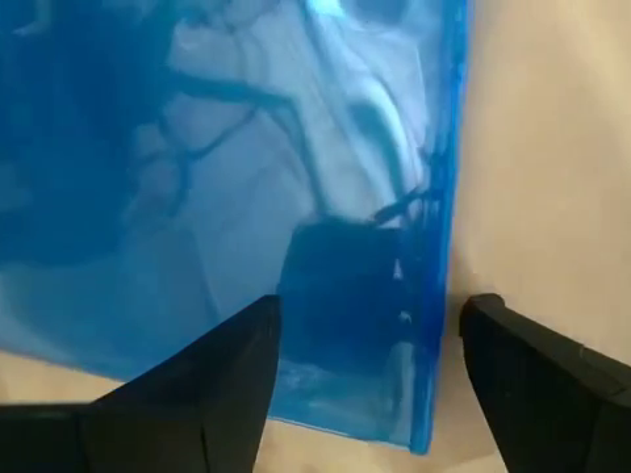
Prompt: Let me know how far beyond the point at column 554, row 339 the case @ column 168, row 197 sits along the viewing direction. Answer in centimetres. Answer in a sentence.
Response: The gap is 4.3 cm.

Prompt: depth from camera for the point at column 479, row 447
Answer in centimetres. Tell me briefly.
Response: 9.8 cm, roughly.

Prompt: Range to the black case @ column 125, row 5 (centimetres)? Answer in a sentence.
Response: I can't see the black case here.

